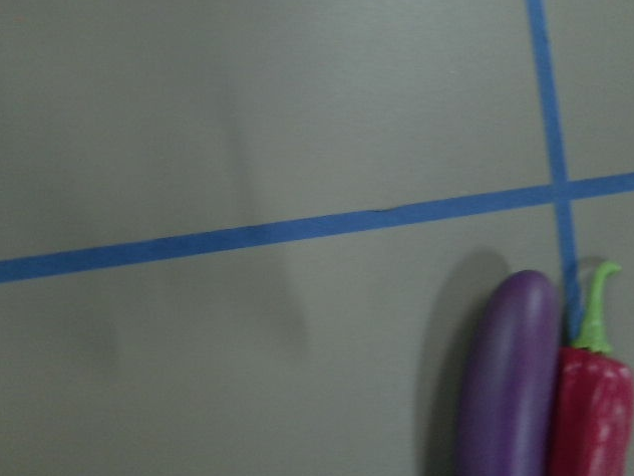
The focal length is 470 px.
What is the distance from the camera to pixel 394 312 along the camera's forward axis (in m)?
0.235

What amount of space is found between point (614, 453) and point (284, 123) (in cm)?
22.1

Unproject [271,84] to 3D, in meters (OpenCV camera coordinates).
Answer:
(-0.022, -0.074, 0.225)

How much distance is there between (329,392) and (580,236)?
0.156 metres

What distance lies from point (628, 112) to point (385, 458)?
0.737 feet

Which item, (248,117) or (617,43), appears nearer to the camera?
(248,117)

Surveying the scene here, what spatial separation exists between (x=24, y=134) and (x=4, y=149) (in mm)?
11

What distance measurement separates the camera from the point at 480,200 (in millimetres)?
241

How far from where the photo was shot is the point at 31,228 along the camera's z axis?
0.209 meters

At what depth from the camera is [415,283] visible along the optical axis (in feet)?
0.775

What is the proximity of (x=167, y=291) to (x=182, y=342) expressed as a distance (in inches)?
0.99

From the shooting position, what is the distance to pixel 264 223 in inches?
8.85

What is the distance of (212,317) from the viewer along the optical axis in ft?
0.724

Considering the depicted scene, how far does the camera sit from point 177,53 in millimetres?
218

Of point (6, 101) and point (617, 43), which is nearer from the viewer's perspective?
point (6, 101)

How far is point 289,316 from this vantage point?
227mm

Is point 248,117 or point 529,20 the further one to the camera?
point 529,20

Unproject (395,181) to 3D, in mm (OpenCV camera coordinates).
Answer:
(40, -29, 234)

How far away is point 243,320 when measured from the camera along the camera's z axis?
0.223 m

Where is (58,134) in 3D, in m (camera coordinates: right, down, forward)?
(-0.117, -0.047, 0.211)

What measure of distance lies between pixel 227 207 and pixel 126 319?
2.73 inches
